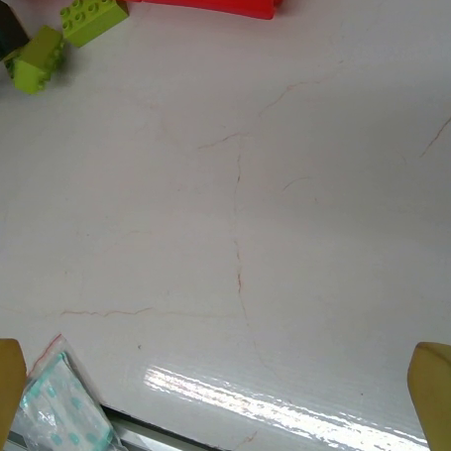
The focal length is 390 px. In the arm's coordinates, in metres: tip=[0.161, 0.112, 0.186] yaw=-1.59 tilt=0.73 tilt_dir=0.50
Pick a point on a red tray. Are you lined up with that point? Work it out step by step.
Red tray: at (256, 0)
Going straight down, the gripper lands at: (325, 311)
Offset right in the picture ~ -0.032 m
Offset up in the picture ~ 0.206 m
Picture right, in the arm's axes = (cos(yaw), sin(yaw)) = (cos(-1.59), sin(-1.59)) = (-0.019, -1.000)
Picture up, in the arm's axes = (-sin(yaw), cos(yaw)) = (1.000, -0.019)
Move = offset right * picture right + offset up * picture up = -0.032 * (-0.019, -1.000) + 0.206 * (1.000, -0.019) = (0.207, 0.028) m
New position = tip + move = (0.161, 0.112) + (0.207, 0.028) = (0.368, 0.140) m
Length of the move = sqrt(0.207**2 + 0.028**2) = 0.209 m
Lined up (within 0.02 m)? 0.209 >= 0.02, so no
